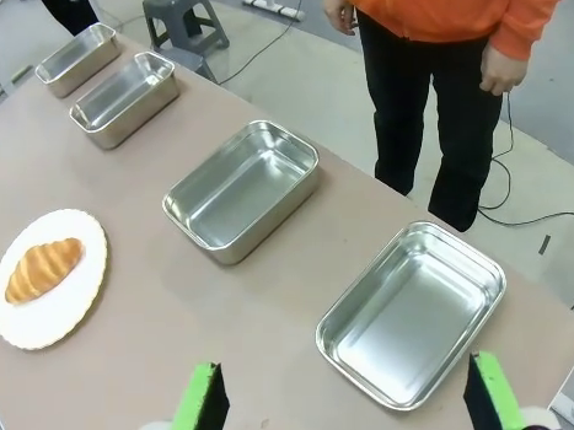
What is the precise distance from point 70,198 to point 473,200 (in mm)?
1104

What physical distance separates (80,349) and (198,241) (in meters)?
0.216

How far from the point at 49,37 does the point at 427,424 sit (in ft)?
11.425

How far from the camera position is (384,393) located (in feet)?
1.381

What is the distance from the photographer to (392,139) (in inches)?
51.41

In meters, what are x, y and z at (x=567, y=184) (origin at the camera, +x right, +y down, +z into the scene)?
(1.112, -0.139, 1.525)

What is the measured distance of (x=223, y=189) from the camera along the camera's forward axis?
609mm

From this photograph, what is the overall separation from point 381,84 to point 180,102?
22.57 inches

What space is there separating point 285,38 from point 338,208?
206.2 cm

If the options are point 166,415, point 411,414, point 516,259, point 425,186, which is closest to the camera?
point 411,414

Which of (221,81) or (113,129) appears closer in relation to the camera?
(113,129)

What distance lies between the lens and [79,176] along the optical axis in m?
0.691

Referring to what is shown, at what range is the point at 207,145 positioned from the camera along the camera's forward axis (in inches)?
26.24

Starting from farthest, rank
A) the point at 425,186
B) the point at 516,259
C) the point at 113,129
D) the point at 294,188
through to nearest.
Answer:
the point at 425,186
the point at 516,259
the point at 113,129
the point at 294,188

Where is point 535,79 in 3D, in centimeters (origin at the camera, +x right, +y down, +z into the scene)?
(121.0, -69.8, 189.2)

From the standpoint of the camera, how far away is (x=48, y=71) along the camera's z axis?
0.886 meters

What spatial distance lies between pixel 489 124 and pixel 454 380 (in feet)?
2.543

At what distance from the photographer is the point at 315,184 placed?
0.559 m

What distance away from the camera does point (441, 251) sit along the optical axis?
1.547 feet

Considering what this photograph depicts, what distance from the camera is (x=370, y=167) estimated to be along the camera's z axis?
69.19 inches

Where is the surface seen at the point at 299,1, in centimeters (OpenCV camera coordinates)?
(5.6, -131.4, 252.4)

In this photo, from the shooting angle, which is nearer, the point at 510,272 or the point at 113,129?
the point at 510,272

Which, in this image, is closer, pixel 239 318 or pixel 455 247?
pixel 455 247
